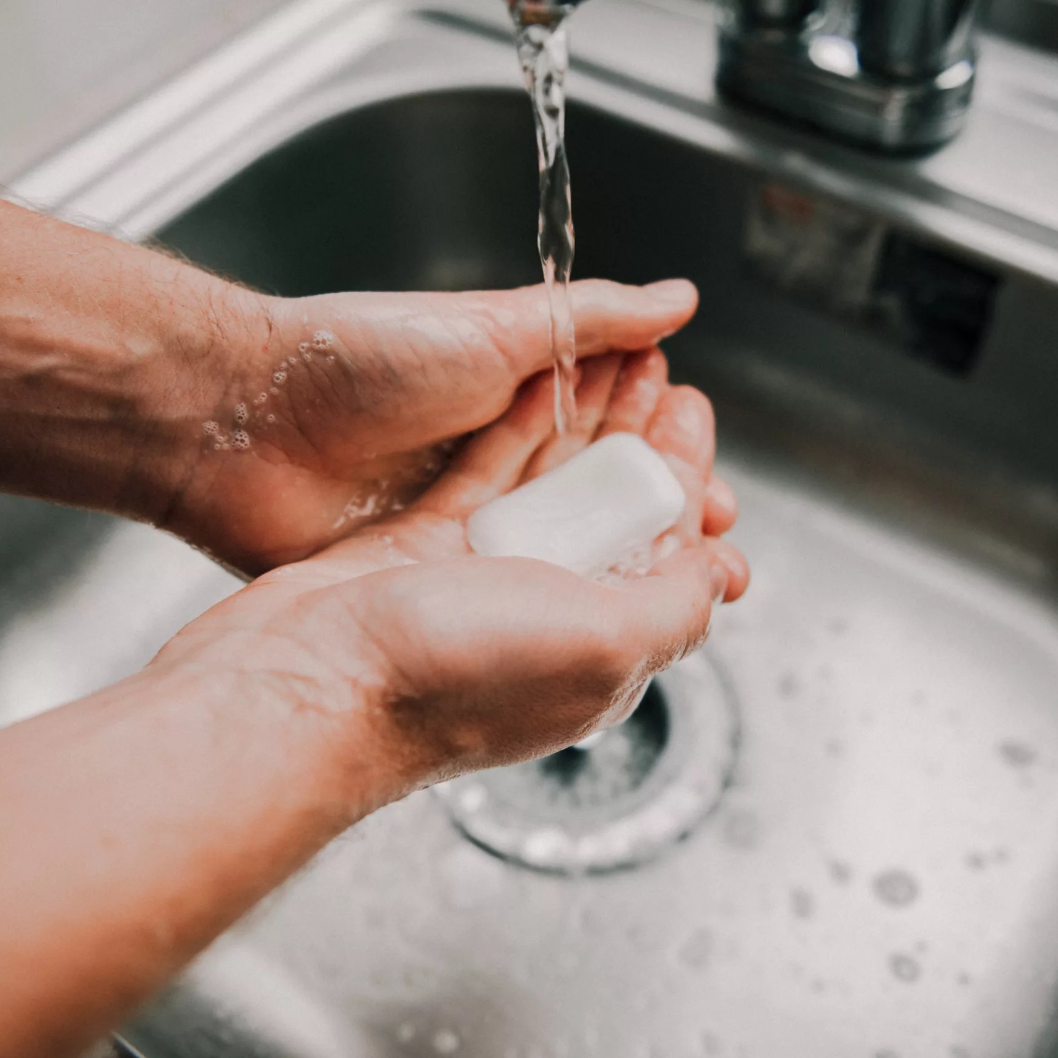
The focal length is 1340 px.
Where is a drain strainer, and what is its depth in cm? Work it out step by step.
Pixel: (611, 784)
Edge pixels: (481, 844), (735, 724)
Size in the image = √((735 − 481)² + (844 − 724)²) = 281 px
Actual size ≈ 10.5 cm
Depth = focal length × actual size / size in the image = 1340 × 10.5 / 281 = 50.1 cm
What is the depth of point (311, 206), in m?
0.55
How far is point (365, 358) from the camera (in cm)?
44.4
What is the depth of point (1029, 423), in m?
0.52
